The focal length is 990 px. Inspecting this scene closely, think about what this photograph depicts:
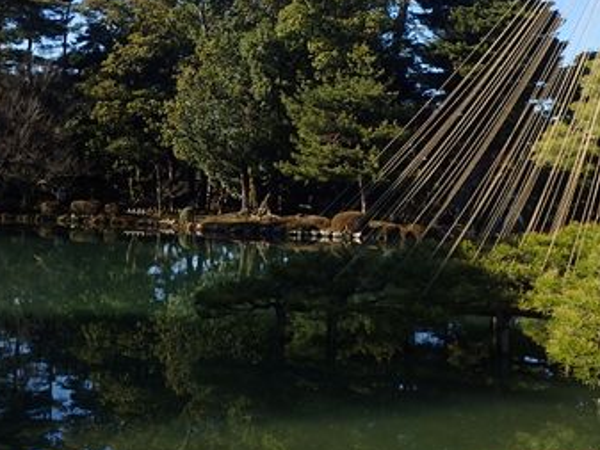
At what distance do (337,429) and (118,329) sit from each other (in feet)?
17.9

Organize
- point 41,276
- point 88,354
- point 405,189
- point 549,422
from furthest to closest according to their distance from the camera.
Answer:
point 405,189 > point 41,276 > point 88,354 > point 549,422

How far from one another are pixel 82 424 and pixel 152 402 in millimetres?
944

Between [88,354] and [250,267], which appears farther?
[250,267]

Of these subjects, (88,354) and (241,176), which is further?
(241,176)

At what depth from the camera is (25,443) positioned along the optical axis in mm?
8021

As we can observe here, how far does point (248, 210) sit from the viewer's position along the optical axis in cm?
2980

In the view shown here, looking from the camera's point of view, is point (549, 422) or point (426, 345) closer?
point (549, 422)

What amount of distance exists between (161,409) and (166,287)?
343 inches

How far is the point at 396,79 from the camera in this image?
2756 cm

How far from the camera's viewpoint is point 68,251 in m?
23.3

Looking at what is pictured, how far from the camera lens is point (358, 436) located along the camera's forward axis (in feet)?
27.9

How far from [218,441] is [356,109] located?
17522 mm

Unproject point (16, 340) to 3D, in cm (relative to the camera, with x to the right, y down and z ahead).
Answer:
(-347, 140, 1250)

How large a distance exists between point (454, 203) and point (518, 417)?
1708 cm

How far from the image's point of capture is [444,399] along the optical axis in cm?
995

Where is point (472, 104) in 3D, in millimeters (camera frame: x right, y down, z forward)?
(1185, -830, 6746)

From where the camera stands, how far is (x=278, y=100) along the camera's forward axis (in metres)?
27.7

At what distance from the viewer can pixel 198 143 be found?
1115 inches

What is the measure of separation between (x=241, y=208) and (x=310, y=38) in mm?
6687

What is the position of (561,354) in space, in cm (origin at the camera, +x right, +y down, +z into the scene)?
(236, 116, 906)

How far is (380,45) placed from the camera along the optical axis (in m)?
27.7

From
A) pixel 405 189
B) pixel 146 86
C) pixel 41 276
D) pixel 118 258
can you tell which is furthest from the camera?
pixel 146 86
